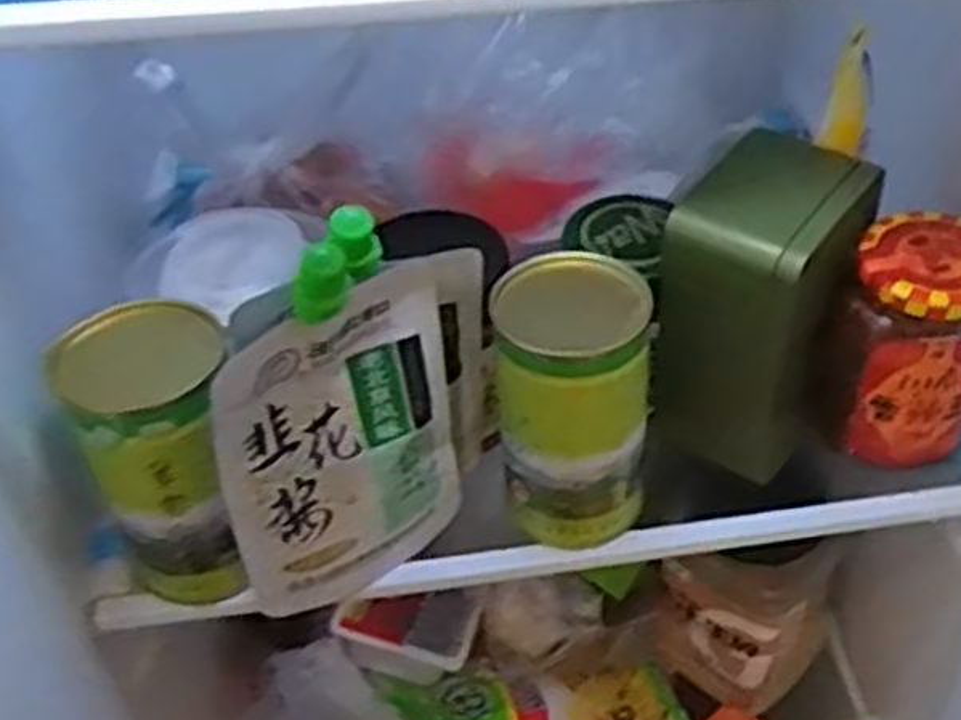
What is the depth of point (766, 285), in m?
0.497
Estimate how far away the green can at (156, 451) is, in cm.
48.3
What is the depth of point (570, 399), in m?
0.474
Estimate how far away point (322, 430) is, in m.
0.449
